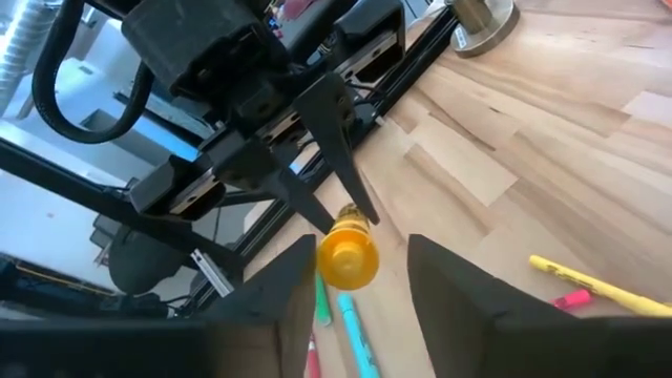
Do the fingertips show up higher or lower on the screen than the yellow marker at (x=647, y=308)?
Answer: Higher.
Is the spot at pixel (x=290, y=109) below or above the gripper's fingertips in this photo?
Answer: Above.
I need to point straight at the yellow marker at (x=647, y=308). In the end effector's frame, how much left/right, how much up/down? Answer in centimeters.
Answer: 18.8 centimeters right and 8.8 centimeters down.
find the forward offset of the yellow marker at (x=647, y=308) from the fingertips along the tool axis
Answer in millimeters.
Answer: 78 millimeters.
